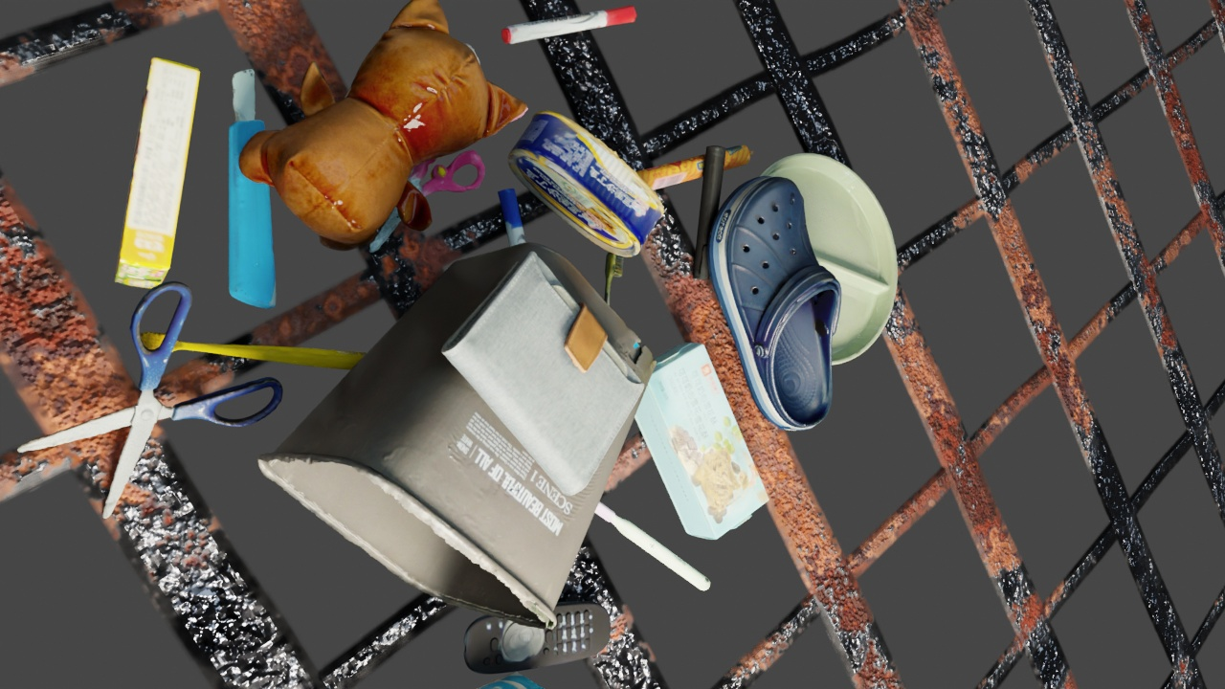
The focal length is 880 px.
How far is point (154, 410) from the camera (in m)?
0.604
